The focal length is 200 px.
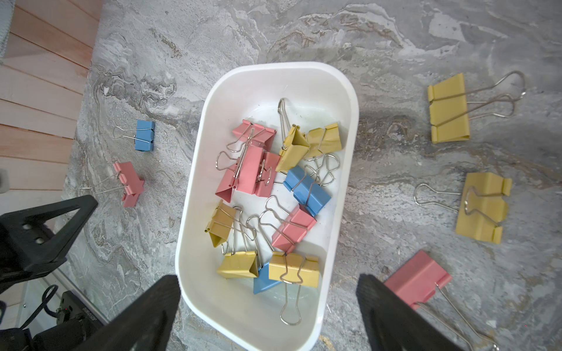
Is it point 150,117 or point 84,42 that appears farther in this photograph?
point 84,42

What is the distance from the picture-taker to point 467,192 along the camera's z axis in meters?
0.17

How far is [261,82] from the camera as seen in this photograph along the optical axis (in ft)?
0.71

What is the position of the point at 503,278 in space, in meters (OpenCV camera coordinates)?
(0.190, 0.080, 0.159)

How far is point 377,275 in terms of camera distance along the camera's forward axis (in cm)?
19.5

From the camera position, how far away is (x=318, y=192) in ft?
0.69

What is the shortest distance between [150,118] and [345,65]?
336mm

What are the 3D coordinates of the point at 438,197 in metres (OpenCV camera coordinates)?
(0.156, 0.021, 0.180)

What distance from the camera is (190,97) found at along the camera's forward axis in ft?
1.07

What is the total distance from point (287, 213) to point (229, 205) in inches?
3.27

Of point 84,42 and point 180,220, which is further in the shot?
point 84,42

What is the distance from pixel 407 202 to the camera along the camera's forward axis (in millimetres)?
190

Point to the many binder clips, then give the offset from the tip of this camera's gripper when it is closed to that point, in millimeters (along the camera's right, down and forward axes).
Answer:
[252,170], offset (-20, -54, 127)

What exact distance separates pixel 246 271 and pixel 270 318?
50 mm

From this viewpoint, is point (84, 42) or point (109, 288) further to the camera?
point (84, 42)

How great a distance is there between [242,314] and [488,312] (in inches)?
8.46

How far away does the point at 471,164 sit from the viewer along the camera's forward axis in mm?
173

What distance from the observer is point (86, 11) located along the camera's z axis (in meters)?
0.50
